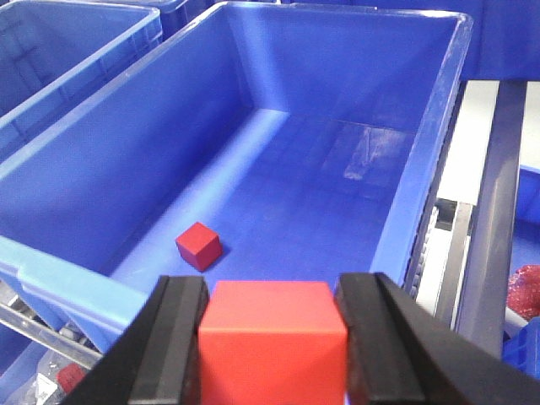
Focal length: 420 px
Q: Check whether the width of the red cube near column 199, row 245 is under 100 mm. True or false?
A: true
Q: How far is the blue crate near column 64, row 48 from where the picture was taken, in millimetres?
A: 756
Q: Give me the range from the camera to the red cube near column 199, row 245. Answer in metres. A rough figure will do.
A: 0.46
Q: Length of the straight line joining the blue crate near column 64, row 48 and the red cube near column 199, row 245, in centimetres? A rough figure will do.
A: 52
